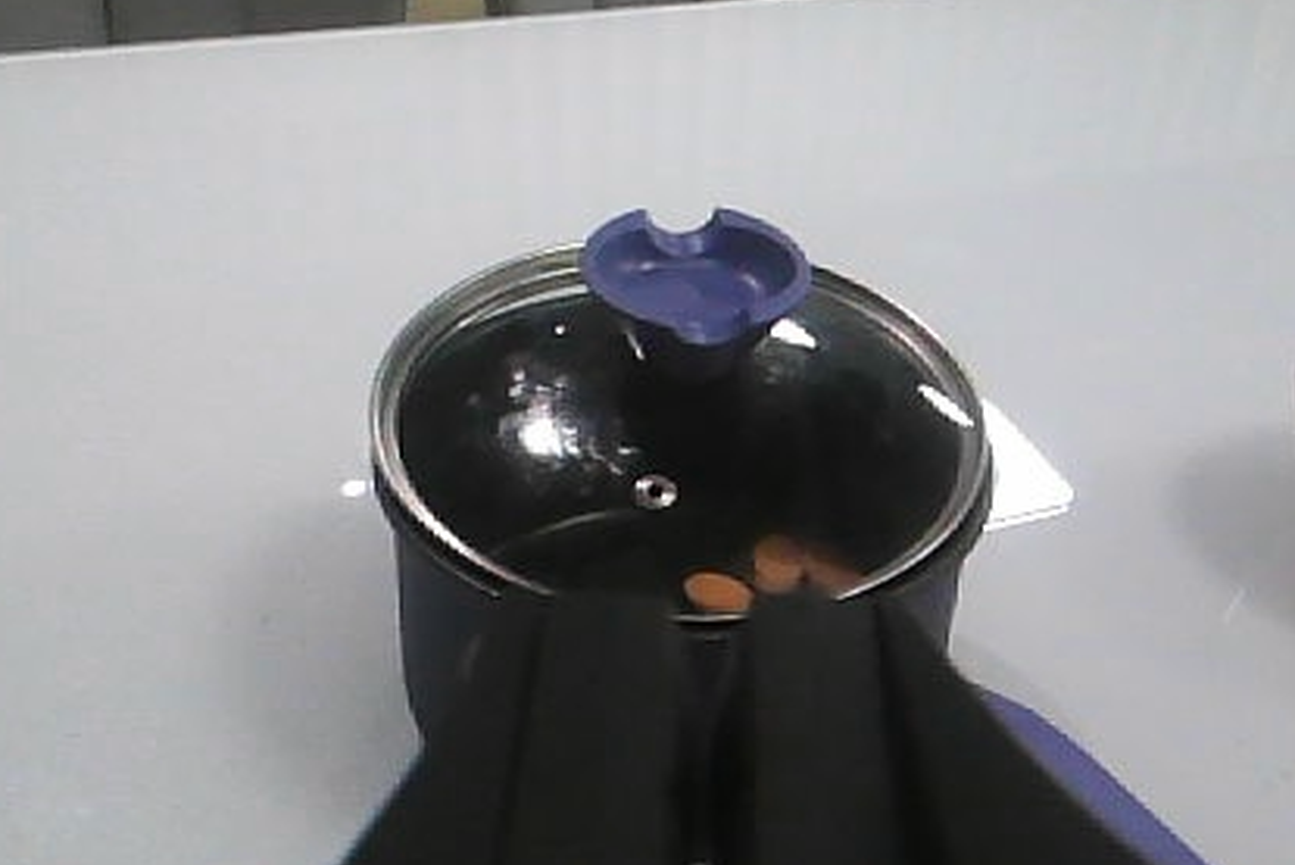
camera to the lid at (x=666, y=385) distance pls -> ~40.7 cm
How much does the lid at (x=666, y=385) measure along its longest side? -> ~16.9 cm
